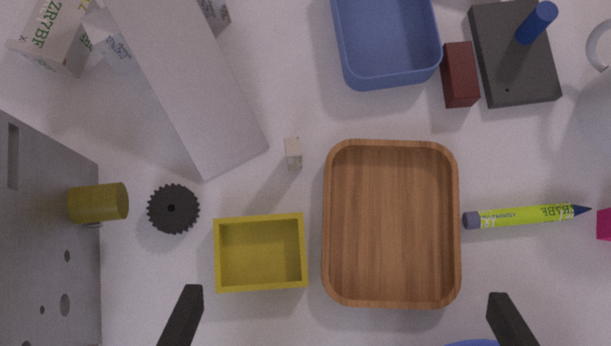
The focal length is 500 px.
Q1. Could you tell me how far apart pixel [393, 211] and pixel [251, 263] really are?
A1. around 0.151 meters

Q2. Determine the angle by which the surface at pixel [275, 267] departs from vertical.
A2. around 90 degrees

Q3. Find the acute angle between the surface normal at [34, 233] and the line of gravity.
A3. around 90 degrees

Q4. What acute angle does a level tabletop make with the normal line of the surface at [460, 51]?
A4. around 90 degrees

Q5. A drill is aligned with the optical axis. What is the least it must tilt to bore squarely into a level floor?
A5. around 12 degrees

